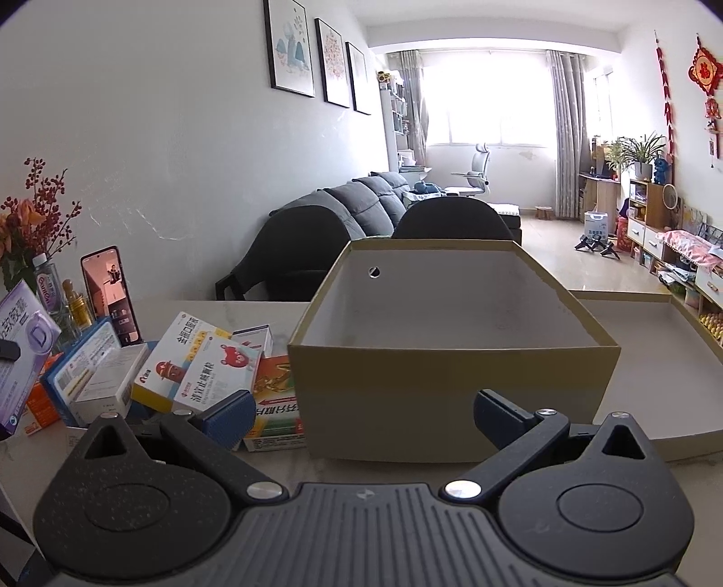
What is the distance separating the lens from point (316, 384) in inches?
9.21

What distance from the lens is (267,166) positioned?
1.44 metres

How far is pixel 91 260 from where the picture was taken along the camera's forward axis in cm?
40.7

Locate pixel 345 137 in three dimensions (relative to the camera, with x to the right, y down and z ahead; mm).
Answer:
(-149, -1371, 2392)

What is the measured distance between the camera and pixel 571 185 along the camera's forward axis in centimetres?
375.5

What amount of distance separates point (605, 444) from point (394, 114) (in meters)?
4.28

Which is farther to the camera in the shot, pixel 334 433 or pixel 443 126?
pixel 443 126

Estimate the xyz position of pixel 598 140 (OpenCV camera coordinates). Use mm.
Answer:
(3192, -2376, 3358)

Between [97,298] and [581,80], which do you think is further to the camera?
[581,80]

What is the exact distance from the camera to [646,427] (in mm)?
241

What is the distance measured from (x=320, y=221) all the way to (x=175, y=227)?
53.2cm

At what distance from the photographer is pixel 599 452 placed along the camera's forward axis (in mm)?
60

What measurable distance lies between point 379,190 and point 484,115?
2.56 m

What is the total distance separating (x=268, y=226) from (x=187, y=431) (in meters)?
1.28

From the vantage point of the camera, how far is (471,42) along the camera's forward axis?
275.2 centimetres

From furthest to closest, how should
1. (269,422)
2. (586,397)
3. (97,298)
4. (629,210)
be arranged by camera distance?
(629,210)
(97,298)
(269,422)
(586,397)

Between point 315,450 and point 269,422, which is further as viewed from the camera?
point 269,422

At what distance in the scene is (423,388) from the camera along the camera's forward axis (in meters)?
0.22

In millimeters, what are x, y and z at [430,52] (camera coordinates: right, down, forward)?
(895, -3556, 3537)

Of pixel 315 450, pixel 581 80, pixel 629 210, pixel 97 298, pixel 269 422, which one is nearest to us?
pixel 315 450

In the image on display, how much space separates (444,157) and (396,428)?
4.68 m

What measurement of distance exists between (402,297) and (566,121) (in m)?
4.66

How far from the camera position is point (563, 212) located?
396.2 cm
